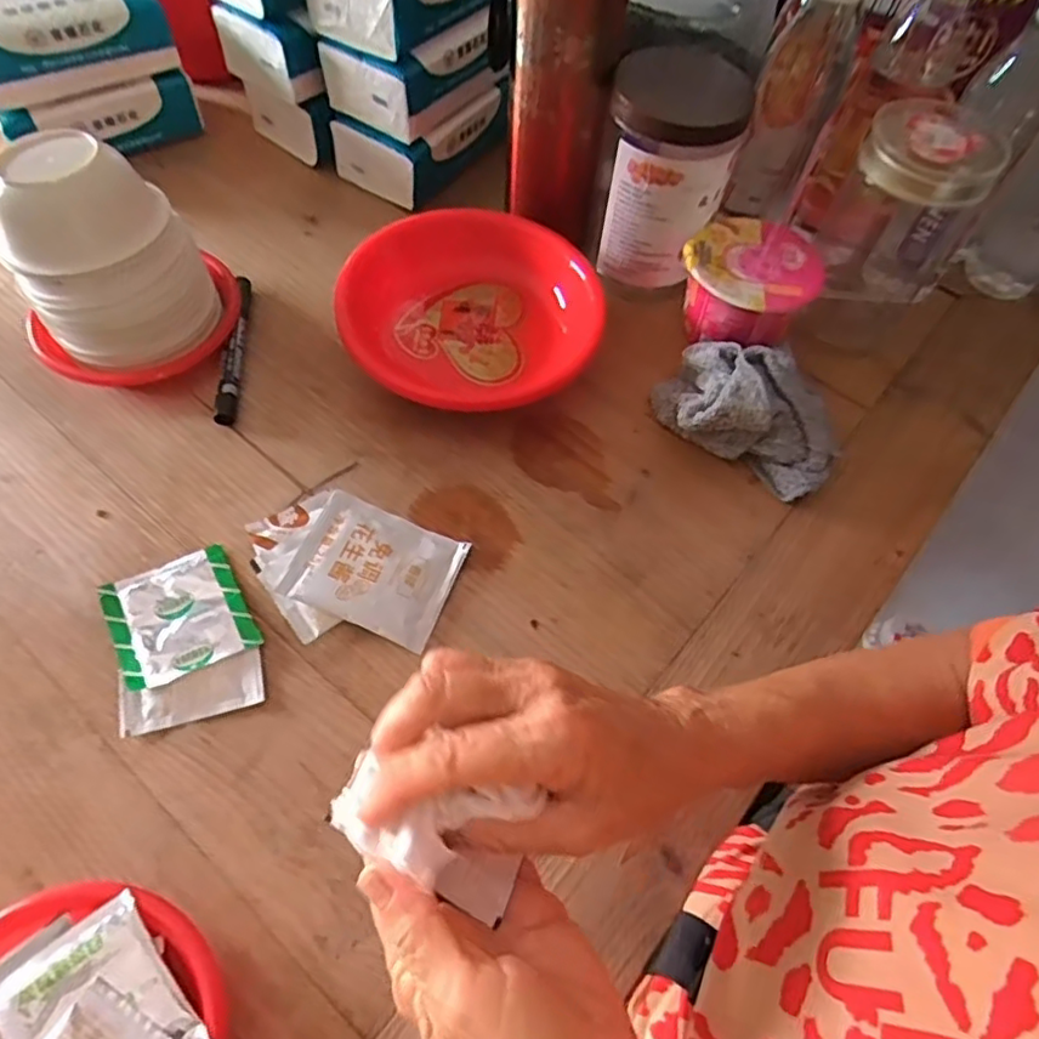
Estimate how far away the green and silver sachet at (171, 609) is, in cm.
42.2
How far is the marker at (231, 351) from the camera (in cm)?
52.2
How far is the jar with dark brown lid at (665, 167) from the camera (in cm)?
52.6
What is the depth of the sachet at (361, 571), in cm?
44.3
